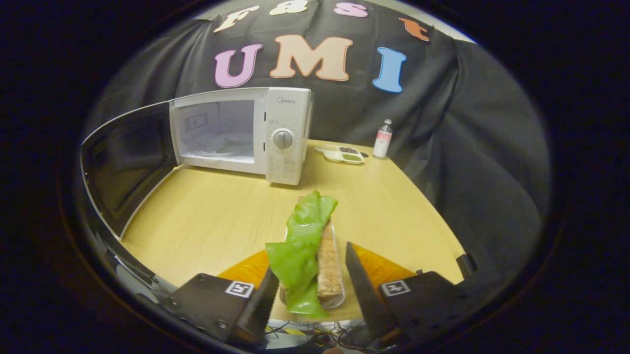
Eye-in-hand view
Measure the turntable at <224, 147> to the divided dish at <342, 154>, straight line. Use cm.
44.7

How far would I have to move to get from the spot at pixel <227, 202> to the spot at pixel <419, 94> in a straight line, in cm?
97.6

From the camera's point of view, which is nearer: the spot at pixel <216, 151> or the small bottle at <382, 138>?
spot at pixel <216, 151>

